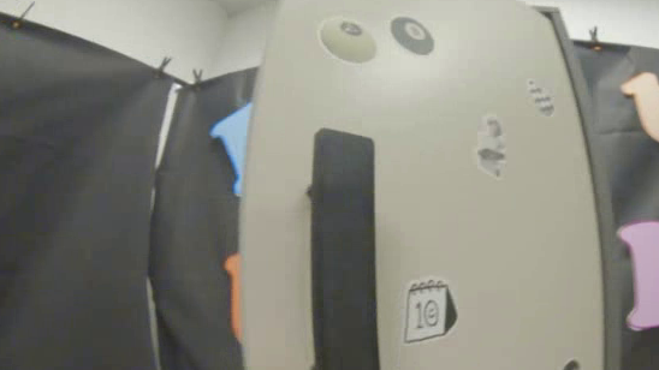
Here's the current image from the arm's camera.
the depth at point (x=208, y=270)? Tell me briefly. That's 0.983 m.
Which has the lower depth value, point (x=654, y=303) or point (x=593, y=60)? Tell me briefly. The nearer one is point (x=654, y=303).
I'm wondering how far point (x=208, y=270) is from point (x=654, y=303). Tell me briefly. approx 1.187 m
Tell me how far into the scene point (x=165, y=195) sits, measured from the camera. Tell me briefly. Depth: 1.112 m.
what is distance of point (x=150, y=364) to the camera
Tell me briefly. Around 0.898 m.
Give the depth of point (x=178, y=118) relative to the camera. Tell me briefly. About 1.228 m.
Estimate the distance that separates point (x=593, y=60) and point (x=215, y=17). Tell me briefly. My estimate is 2.104 m.
